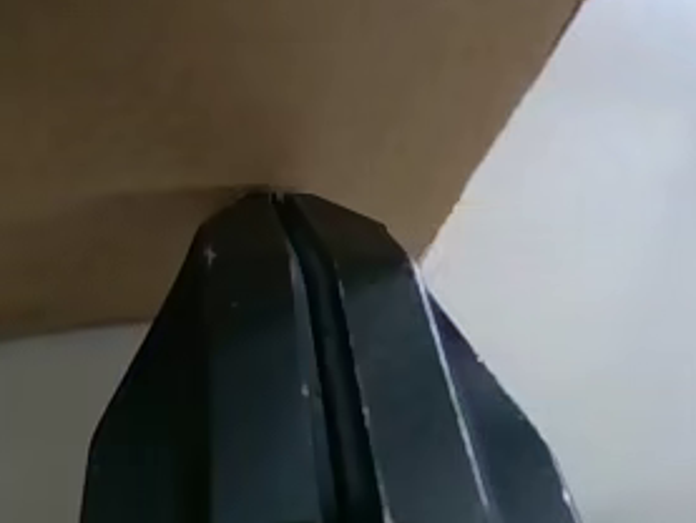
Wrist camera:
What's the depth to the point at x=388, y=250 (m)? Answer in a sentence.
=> The point at x=388, y=250 has a depth from the camera of 0.082m.
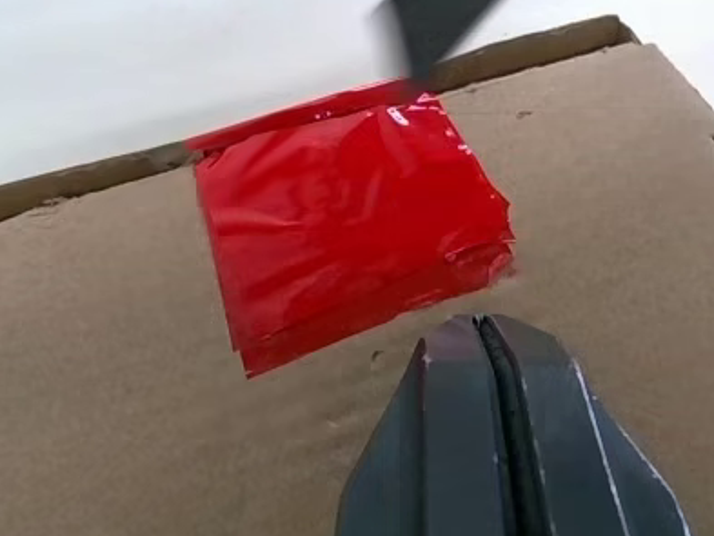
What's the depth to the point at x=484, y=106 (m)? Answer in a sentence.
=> The point at x=484, y=106 has a depth from the camera of 0.133m.
